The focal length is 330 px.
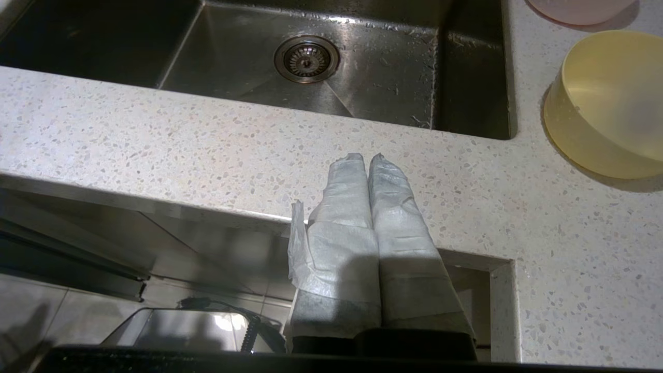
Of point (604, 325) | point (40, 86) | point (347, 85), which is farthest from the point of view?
point (347, 85)

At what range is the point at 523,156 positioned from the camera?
244mm

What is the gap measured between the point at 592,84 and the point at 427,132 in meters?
0.15

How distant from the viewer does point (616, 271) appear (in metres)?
0.21

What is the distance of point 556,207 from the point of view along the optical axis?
0.23 m

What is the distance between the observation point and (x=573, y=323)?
19.5 cm

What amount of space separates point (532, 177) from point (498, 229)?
0.166 ft

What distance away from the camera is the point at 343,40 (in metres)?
0.58

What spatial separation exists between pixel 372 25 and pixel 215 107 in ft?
1.39

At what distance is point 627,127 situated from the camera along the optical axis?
0.831 ft

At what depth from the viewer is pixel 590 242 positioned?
0.708 feet

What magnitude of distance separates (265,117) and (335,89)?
0.980 feet

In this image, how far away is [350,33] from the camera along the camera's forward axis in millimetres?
587

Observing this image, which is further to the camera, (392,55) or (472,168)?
(392,55)

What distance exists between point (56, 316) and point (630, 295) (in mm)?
1359

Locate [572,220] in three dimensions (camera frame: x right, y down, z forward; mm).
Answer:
(161, 22, 222)

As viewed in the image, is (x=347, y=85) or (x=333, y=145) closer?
(x=333, y=145)

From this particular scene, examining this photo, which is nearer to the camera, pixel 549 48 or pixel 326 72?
pixel 549 48

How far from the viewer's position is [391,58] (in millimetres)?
563

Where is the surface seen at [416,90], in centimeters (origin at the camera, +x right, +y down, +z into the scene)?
(13.3, -15.5, 53.3)

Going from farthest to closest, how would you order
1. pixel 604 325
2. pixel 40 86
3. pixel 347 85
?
pixel 347 85 → pixel 40 86 → pixel 604 325

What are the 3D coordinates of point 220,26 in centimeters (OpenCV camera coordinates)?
(-20.4, -29.2, 59.8)

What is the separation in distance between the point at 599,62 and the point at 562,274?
0.17 m
